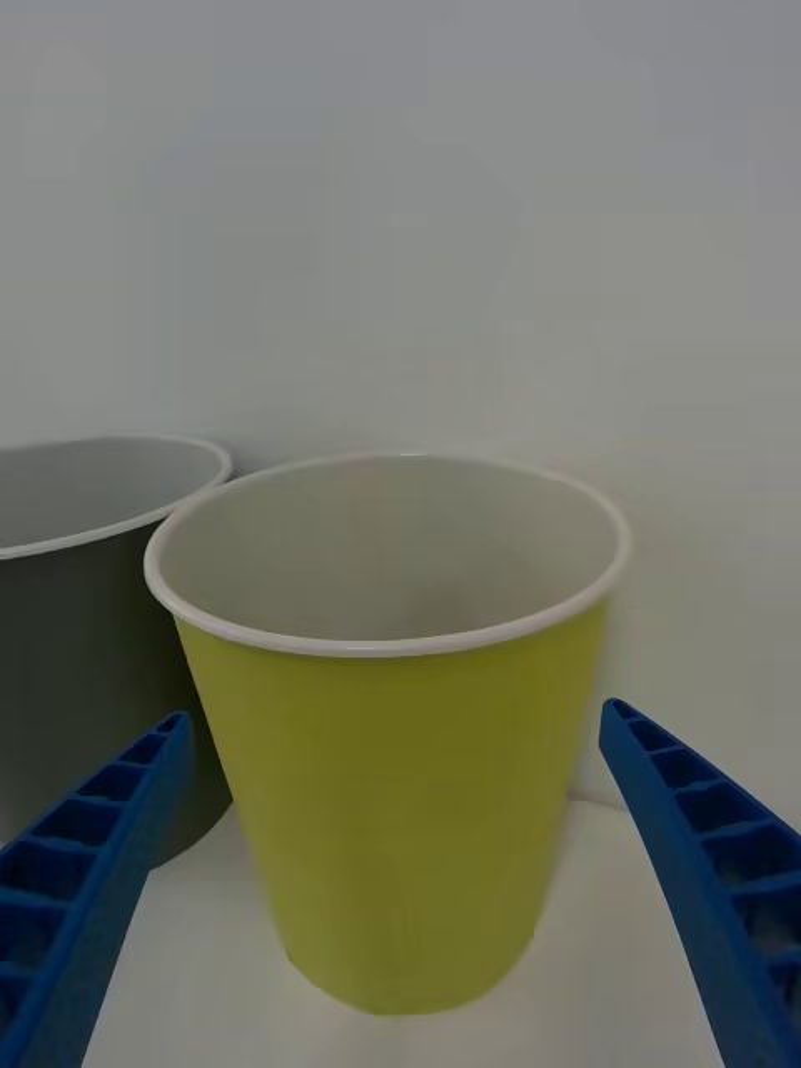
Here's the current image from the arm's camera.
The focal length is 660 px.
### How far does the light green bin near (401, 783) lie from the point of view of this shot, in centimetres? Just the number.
23.6

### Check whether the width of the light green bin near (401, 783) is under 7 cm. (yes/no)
No

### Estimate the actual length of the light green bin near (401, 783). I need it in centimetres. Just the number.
27.6

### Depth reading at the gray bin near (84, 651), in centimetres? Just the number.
31.4

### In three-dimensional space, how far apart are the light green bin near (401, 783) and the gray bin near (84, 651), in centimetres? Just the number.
17.4

